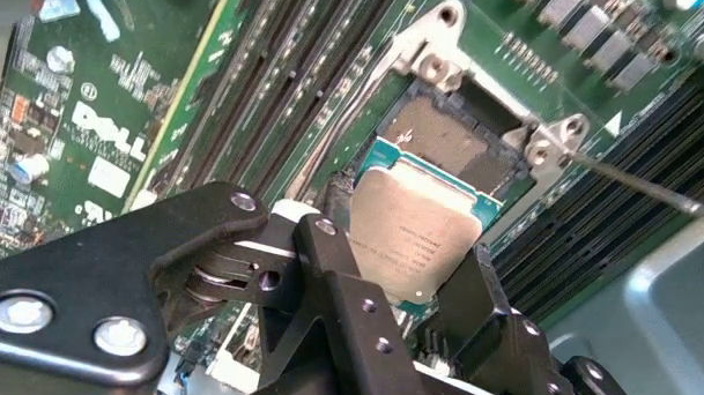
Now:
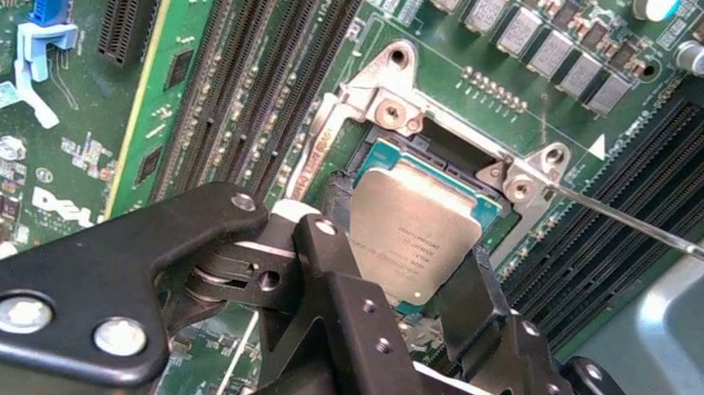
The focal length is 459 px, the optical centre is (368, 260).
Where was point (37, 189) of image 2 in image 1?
[79, 105]
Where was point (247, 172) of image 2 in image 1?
[289, 111]
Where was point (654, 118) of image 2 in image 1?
[668, 101]
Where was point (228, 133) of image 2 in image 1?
[276, 70]
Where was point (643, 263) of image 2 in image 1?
[637, 238]
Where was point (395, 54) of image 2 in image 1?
[444, 13]
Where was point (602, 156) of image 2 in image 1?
[617, 132]
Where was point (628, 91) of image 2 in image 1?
[648, 73]
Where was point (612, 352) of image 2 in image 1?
[601, 322]
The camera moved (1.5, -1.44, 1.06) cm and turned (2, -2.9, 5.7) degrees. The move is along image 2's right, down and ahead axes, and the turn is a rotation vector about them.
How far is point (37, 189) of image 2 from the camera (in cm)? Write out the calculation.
In image 1: (79, 105)
Lens distortion: small
Corrected for the turn = (79, 105) rotated by (-2, 2.9, -5.7) degrees = (101, 154)
Disparity in x = 101 - 37 = 64 px
Pixels from centre = 101 - 368 = -267 px
Depth = (focal length * move right - pixels from centre * move ahead) / disparity = (459 * 1.5 - (-267) * 1.06) / 64 = (688.5 - (-283.02)) / 64 = 971.52 / 64 = 15.2 cm
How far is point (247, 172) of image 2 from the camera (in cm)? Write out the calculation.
In image 1: (289, 111)
Lens distortion: small
Corrected for the turn = (289, 111) rotated by (-2, 2.9, -5.7) degrees = (300, 137)
Disparity in x = 300 - 247 = 53 px
Pixels from centre = 300 - 368 = -68 px
Depth = (focal length * move right - pixels from centre * move ahead) / disparity = (459 * 1.5 - (-68) * 1.06) / 53 = (688.5 - (-72.08)) / 53 = 760.58 / 53 = 14.4 cm
